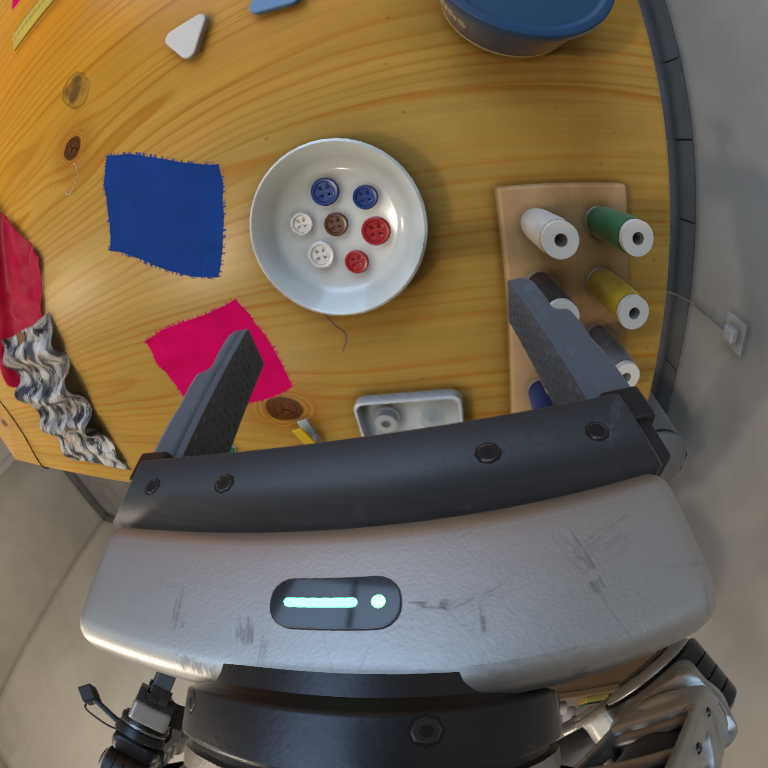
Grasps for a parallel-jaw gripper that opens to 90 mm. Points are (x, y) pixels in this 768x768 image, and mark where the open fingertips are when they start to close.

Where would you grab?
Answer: [[162, 34], [215, 41]]

